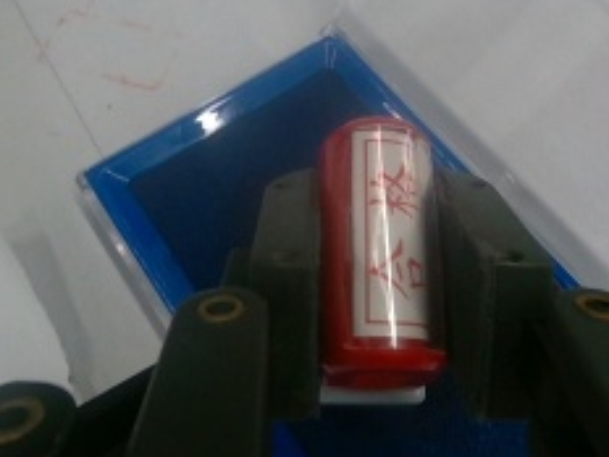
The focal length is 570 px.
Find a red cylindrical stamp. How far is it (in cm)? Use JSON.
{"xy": [381, 298], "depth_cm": 8.6}
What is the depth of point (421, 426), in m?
0.121
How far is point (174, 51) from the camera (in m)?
0.186
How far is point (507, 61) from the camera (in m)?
0.187
